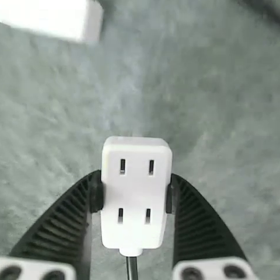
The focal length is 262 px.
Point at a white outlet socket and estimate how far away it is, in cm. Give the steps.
Pixel: (136, 204)
Endpoints: (104, 195), (166, 197)
Size in the image = sqrt((166 - 104)^2 + (197 - 195)^2) = 62 px
True size: about 2.9 cm
Depth = focal length * true size / size in the image = 262 * 2.9 / 62 = 12.3 cm
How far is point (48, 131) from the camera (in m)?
0.164
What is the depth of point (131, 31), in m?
0.145
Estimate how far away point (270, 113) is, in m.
0.151
